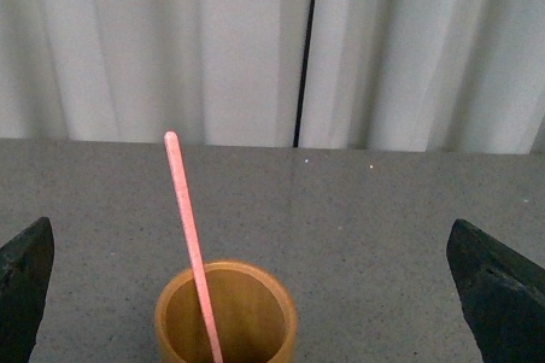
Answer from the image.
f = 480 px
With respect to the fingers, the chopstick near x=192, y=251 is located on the left.
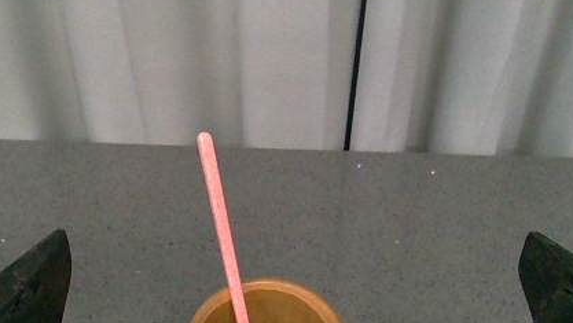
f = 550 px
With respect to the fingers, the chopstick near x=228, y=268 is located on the left.
